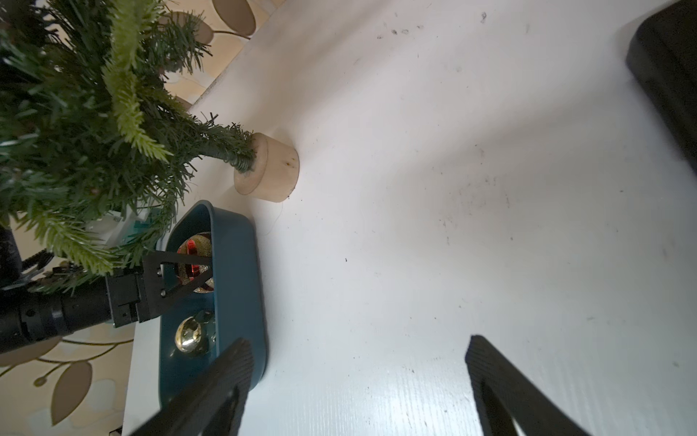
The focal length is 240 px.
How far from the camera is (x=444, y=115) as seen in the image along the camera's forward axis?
22.3 cm

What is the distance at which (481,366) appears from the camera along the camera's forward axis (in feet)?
0.277

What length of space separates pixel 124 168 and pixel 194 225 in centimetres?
22.9

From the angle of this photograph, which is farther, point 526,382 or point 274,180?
point 274,180

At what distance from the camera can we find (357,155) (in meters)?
0.274

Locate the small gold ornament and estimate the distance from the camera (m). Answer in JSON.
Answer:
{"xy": [191, 334], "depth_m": 0.345}

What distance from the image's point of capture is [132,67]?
144mm

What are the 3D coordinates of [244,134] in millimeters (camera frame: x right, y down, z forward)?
(-139, -93, 310)

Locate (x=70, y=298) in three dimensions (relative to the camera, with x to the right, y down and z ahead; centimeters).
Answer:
(-29.2, 8.1, 25.0)

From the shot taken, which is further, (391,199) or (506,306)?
(391,199)

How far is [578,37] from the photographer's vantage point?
0.173 meters

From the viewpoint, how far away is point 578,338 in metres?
0.150

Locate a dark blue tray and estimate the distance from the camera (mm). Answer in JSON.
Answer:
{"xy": [238, 282], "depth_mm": 307}

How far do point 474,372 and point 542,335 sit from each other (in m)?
0.109

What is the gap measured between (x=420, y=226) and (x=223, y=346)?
0.241 metres

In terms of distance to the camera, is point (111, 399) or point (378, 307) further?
point (111, 399)

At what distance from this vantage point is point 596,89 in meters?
0.162

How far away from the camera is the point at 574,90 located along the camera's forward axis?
0.555 ft

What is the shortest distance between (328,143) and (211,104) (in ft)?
1.360
